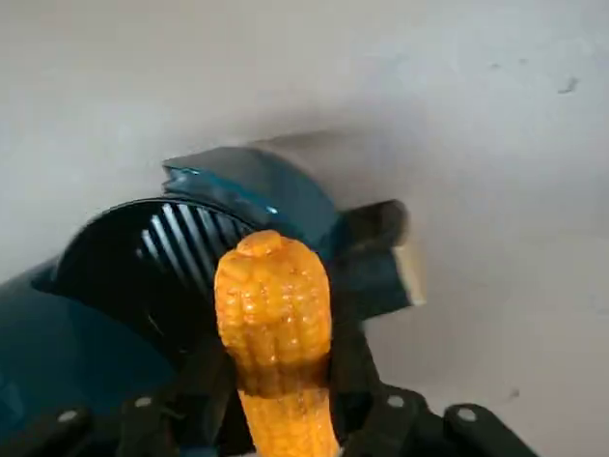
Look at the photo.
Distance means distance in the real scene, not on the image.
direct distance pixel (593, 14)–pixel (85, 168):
414 millimetres
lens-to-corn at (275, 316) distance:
119 millimetres
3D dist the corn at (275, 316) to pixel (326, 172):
203 millimetres
